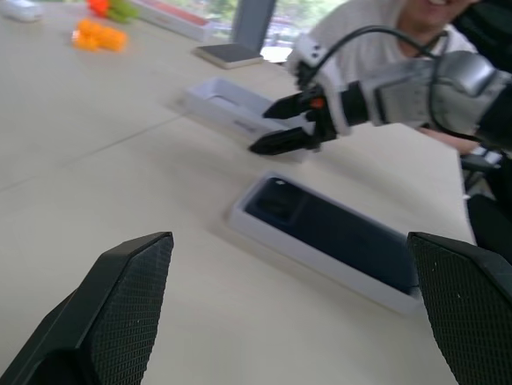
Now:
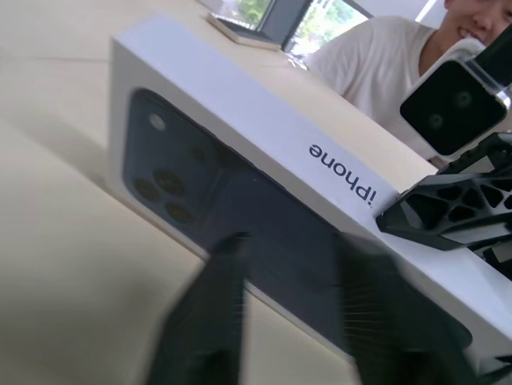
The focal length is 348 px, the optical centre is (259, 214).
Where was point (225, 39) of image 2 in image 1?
[217, 68]
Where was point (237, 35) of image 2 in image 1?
[226, 62]
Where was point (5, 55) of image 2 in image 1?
[74, 158]
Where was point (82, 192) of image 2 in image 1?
hidden
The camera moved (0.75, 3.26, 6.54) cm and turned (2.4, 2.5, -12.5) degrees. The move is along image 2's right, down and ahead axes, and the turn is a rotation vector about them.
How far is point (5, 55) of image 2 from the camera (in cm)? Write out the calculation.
Same point in image 1: (74, 158)
Lens distortion: small
Without the rotation = (74, 158) rotated by (-2.4, -2.5, 12.5) degrees = (71, 131)
Shift in y = 131 - 55 = 76 px
Pixels from centre = 131 - 214 = -83 px
Depth = (focal length × move down - pixels from centre × move ahead) / shift = (348 × 3.26 - (-83) × 6.54) / 76 = (1134.48 - (-542.82)) / 76 = 1677.3 / 76 = 22.1 cm
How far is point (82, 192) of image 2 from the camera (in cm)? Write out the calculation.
Same point in image 1: hidden, so can't triangulate
Depth by eye ≈ 16.9 cm
